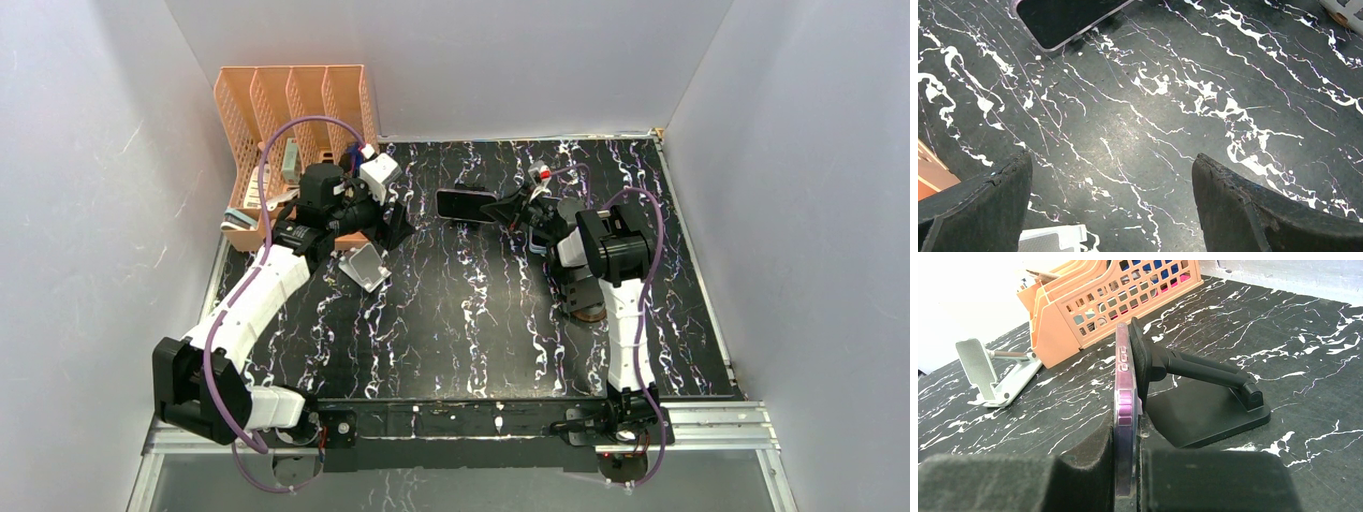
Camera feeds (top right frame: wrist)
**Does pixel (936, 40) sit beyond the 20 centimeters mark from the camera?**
Yes

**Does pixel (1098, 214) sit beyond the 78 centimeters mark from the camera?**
No

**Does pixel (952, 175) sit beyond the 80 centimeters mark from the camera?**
No

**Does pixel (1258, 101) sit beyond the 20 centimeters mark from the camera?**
Yes

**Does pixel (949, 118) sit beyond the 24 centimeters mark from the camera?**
Yes

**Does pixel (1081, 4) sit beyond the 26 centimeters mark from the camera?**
Yes

